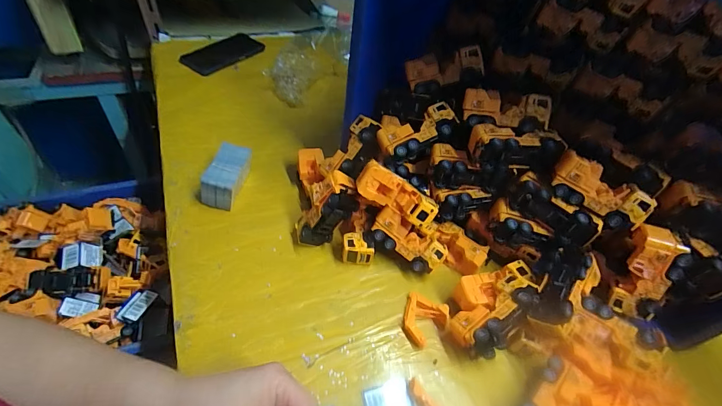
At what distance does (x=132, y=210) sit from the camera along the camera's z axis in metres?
0.61

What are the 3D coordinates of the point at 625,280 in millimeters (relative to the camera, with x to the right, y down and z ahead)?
(285, 84, 386)

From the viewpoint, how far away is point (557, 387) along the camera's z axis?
0.35m

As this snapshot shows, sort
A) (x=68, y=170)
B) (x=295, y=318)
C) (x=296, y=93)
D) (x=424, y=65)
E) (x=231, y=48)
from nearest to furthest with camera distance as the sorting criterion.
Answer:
1. (x=295, y=318)
2. (x=424, y=65)
3. (x=296, y=93)
4. (x=231, y=48)
5. (x=68, y=170)

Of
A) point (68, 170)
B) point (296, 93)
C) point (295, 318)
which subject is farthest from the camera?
point (68, 170)

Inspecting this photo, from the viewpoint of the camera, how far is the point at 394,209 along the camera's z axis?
16.90 inches

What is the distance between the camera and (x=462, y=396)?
0.37 meters

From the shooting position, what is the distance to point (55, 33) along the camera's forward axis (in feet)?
2.09

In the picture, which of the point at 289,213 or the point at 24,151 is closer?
the point at 289,213

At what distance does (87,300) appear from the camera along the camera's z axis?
521 mm

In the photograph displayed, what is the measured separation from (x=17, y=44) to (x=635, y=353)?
109.8 centimetres

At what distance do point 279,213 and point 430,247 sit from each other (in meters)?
0.21

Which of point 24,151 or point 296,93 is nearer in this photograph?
point 296,93

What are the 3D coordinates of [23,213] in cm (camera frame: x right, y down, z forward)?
(-52.1, 1.7, 55.2)

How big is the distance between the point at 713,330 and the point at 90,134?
1.18 m

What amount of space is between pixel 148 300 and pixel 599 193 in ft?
1.91

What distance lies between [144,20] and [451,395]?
31.22 inches

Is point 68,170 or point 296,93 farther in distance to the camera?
point 68,170

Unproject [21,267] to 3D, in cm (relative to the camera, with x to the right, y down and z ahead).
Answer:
(-49.6, 9.4, 52.2)

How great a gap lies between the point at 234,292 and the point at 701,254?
491 mm

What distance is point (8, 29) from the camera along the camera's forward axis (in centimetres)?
67.3

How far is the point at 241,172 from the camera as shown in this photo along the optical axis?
47.6 cm

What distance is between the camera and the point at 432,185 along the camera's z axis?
1.460 ft
